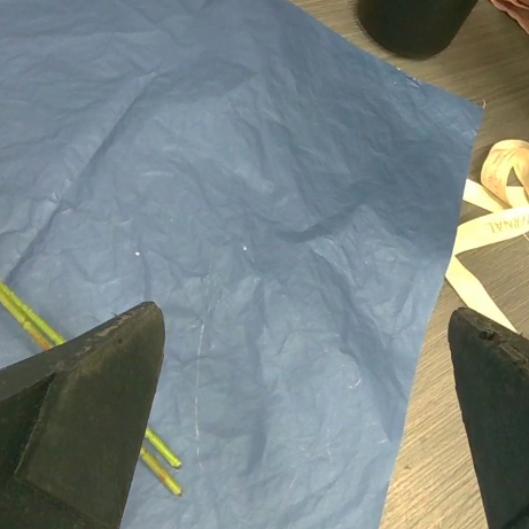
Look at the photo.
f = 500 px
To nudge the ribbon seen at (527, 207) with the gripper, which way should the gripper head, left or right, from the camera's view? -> Right
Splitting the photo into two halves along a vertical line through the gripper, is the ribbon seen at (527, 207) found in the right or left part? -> Right
